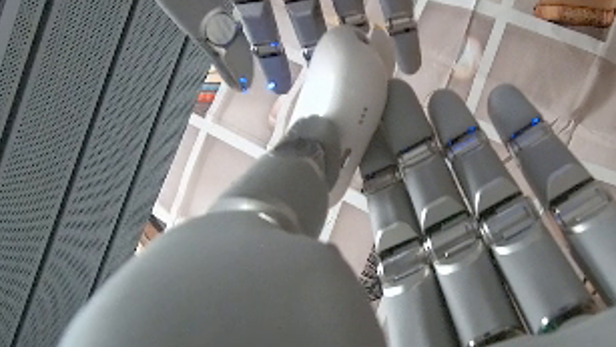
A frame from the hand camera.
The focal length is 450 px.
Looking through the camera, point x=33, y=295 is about 1.69 m away.
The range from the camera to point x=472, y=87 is 0.64 m.
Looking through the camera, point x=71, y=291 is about 1.78 m away.
